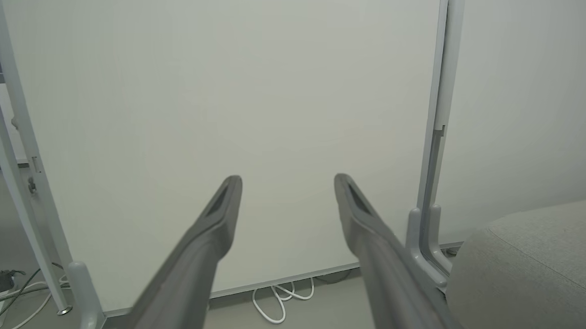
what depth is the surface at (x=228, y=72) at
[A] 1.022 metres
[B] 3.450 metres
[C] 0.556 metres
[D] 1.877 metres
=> C
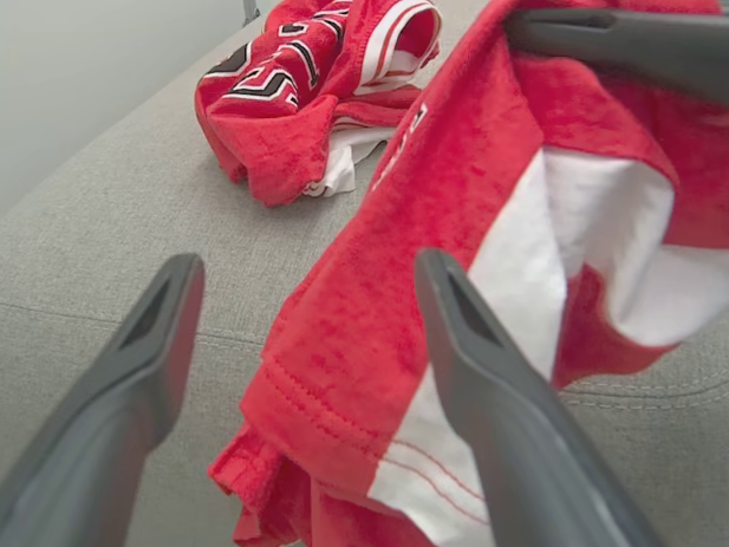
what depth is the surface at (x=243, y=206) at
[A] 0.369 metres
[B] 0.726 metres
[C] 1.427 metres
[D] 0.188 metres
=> A
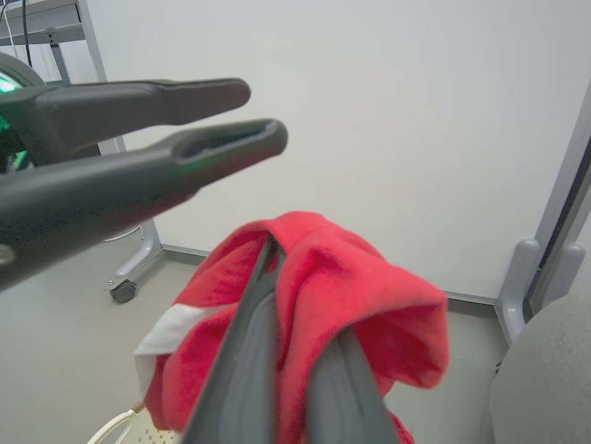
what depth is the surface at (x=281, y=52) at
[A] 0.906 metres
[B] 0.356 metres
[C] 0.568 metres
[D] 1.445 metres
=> C
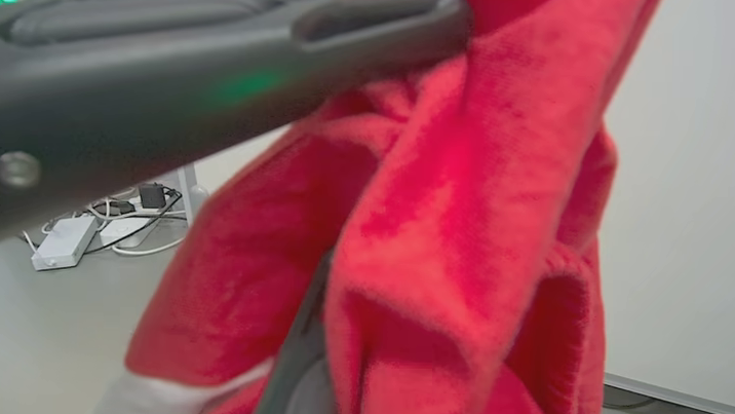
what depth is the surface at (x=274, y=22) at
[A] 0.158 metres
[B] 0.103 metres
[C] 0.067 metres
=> C
